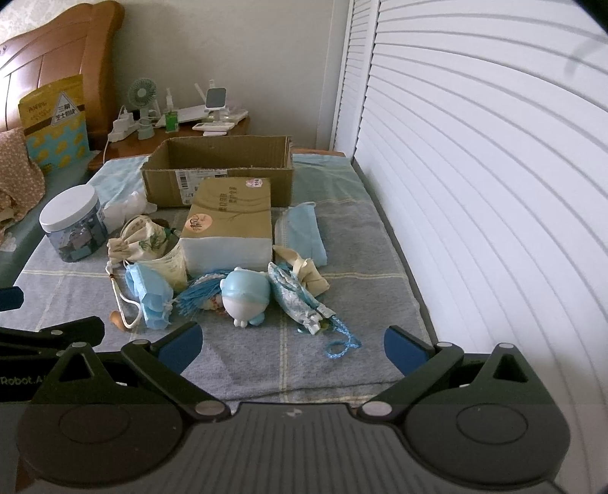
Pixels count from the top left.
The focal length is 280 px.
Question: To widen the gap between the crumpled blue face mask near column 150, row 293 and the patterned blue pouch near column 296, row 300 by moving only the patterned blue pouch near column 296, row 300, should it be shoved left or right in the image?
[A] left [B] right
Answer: B

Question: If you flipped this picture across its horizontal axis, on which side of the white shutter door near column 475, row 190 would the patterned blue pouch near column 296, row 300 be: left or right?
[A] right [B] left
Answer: B

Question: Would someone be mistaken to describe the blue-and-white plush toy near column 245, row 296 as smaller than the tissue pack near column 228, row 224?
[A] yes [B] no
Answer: B

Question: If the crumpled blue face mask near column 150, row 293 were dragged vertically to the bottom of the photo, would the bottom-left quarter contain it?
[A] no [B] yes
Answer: B

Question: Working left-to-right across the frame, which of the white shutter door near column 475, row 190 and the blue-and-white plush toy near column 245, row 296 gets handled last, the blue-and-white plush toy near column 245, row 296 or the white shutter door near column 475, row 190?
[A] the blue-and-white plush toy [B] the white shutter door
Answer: B

